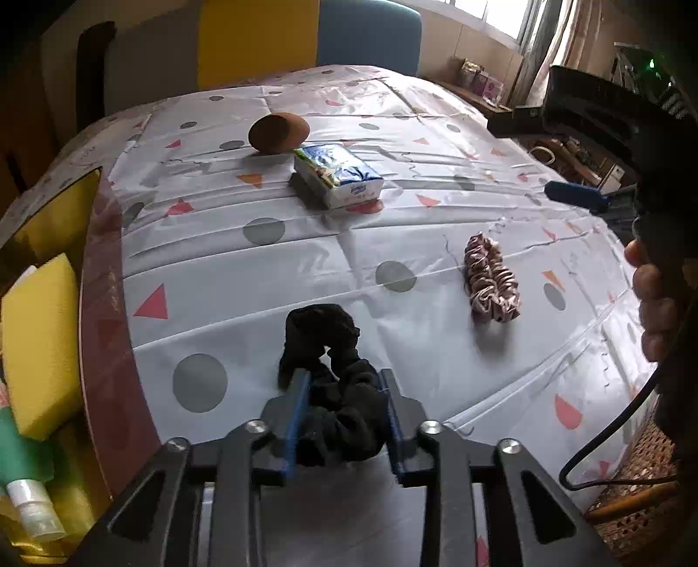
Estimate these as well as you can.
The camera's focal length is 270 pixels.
Estimate how far from the lens point (350,197) is.
approximately 20.5cm
How far apart, point to point, are point (500,223) and point (147,433)?
approximately 33.7cm
How much distance separates the camera from point (121,373)?
approximately 10.7cm
Measured from the camera, is point (289,415) farther than point (254,310)? (yes/no)
no
Camera-to-point (147,433) range?
approximately 9.5cm
